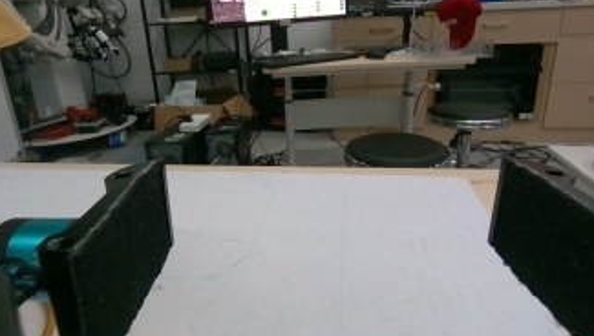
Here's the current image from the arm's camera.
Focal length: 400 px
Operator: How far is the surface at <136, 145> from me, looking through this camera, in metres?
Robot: roughly 2.873 metres
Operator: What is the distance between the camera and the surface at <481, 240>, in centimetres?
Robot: roughly 30.9 centimetres
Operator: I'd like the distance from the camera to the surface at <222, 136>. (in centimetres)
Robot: roughly 182.2 centimetres
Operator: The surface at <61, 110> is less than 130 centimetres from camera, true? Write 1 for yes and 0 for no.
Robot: 0
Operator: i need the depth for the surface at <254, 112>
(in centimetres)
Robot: roughly 302.6 centimetres
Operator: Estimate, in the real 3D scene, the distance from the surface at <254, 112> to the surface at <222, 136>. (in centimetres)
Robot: roughly 123.6 centimetres
